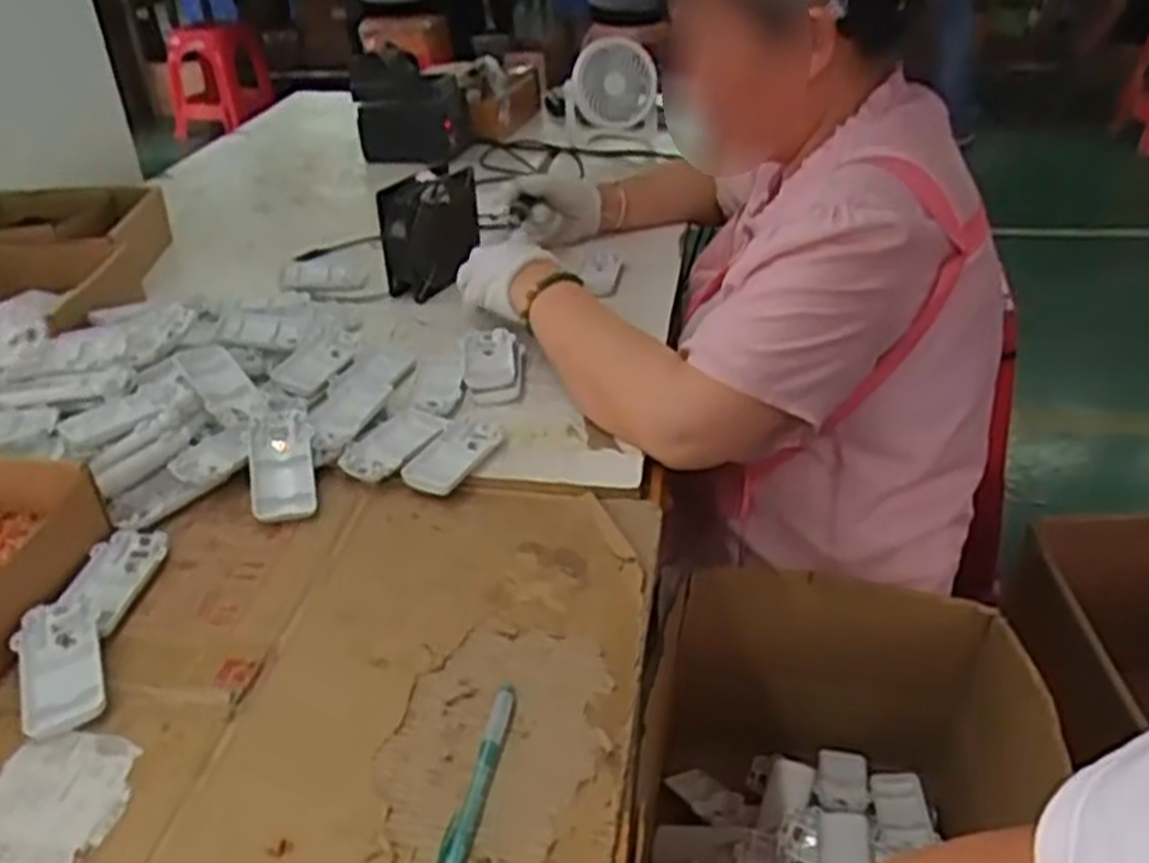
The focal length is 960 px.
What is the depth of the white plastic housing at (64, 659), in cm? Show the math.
Opposite edges: (56, 602), (56, 735)
Actual span ≈ 8.2 cm
Span in the image = 735 − 602 = 133 px
Depth = focal length × actual span / span in the image = 960 × 8.2 / 133 = 59.2 cm
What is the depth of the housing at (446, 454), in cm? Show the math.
Opposite edges: (417, 491), (487, 423)
Actual span ≈ 8.0 cm
Span in the image = √((487 − 417)² + (491 − 423)²) = 98 px
Depth = focal length × actual span / span in the image = 960 × 8.0 / 98 = 78.4 cm
